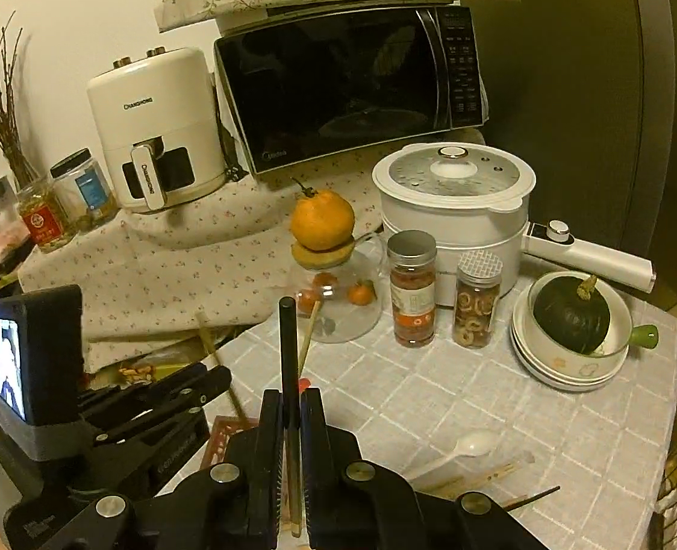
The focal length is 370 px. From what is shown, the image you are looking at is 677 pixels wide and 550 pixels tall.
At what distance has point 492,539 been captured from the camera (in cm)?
5.5

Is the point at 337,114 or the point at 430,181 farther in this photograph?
the point at 337,114

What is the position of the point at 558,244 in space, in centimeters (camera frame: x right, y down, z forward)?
(30.2, -4.6, 44.2)

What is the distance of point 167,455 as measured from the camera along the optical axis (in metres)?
0.139

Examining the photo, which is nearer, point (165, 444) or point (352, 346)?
point (165, 444)

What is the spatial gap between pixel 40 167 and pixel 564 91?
4.058 feet

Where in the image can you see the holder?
(226, 437)

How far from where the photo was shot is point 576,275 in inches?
16.81

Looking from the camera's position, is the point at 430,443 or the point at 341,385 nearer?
the point at 430,443

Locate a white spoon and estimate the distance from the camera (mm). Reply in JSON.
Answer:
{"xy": [467, 446], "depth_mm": 352}

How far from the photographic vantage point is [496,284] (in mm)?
414

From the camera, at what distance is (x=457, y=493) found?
318mm

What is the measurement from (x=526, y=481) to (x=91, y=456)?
0.388m

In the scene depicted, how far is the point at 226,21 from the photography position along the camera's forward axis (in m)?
0.444

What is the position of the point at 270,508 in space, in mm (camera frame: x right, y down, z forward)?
(-14, 50, 68)

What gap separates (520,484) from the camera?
0.310 meters

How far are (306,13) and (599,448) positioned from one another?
2.295 feet

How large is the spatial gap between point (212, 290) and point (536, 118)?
0.801 metres

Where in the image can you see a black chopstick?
(287, 340)

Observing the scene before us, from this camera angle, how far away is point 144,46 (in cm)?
65.0
